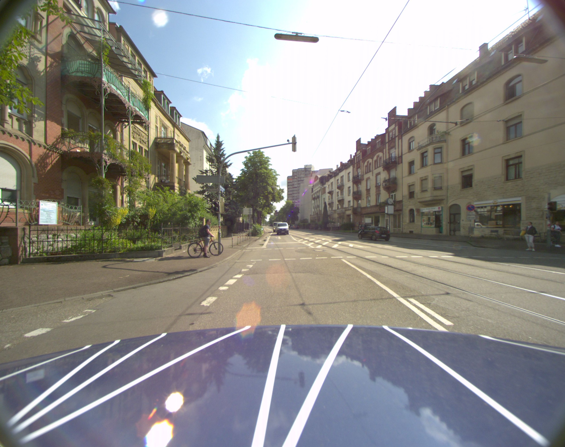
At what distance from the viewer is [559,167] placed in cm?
1438

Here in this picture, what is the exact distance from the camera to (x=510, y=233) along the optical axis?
17.1m

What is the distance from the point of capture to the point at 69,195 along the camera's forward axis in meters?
11.1

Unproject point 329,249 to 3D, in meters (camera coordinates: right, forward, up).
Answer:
(2.81, 12.28, -1.48)

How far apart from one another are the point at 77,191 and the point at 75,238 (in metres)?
4.54

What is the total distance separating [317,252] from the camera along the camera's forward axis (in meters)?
11.0

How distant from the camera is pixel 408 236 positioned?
2325 cm

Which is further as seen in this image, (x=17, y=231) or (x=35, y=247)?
(x=35, y=247)

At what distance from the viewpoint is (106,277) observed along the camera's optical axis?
6.29 meters

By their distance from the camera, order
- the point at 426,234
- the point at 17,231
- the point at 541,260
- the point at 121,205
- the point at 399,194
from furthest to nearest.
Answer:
the point at 399,194, the point at 426,234, the point at 121,205, the point at 541,260, the point at 17,231

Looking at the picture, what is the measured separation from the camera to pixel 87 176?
471 inches

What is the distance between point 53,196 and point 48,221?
306 cm

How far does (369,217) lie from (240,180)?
31785mm

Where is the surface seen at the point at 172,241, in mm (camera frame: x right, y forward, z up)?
(-6626, 11865, -933)

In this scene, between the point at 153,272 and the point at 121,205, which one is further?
the point at 121,205

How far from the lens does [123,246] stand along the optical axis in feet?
28.5

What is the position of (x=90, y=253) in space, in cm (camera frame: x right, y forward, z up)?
(-802, 823, -115)

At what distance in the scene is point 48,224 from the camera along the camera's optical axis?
7.98m

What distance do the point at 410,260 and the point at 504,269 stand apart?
275 cm

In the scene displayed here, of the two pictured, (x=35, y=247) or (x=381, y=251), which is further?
(x=381, y=251)

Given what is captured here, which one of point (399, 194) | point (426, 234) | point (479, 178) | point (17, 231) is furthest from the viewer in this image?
point (399, 194)

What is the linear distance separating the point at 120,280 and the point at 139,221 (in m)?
8.70

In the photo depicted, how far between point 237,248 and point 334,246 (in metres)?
6.79
